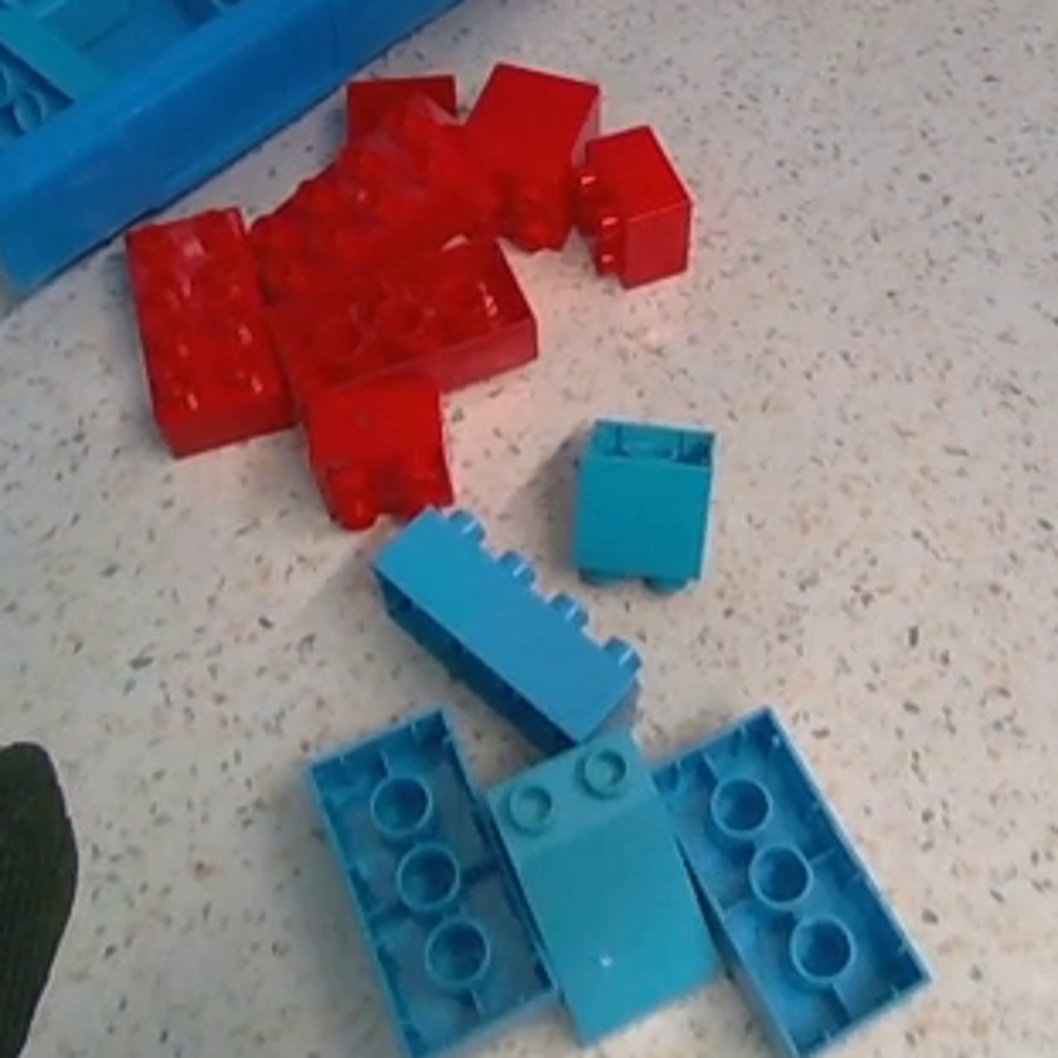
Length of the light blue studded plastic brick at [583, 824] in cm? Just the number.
5.5

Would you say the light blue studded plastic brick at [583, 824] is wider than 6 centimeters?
no

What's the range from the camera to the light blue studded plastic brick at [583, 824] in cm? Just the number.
25.8

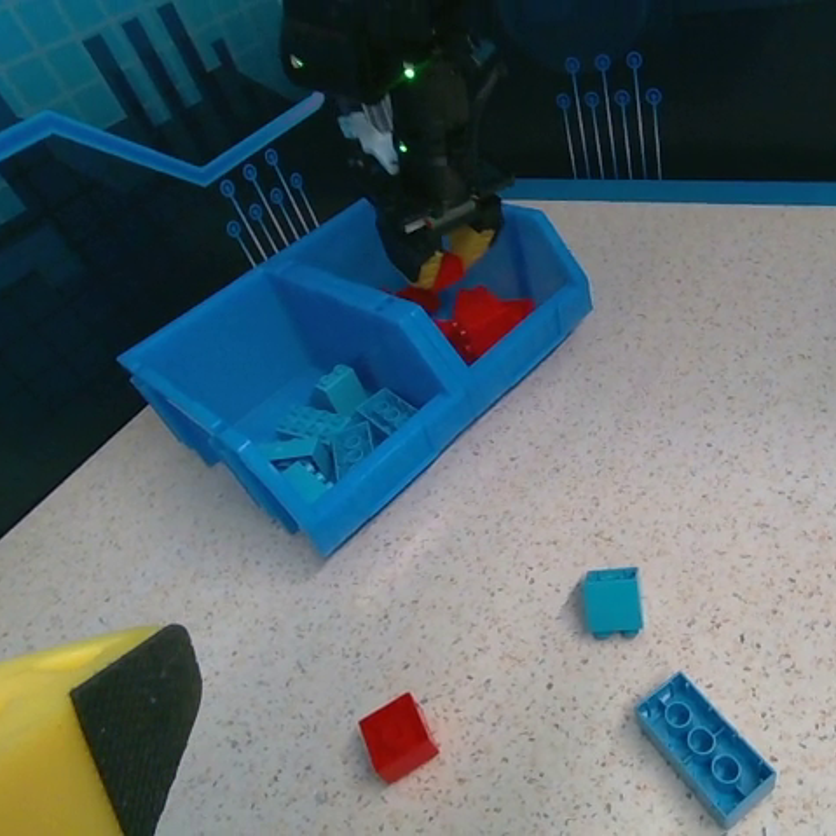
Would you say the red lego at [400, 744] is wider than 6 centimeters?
no

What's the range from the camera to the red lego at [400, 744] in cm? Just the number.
35.3

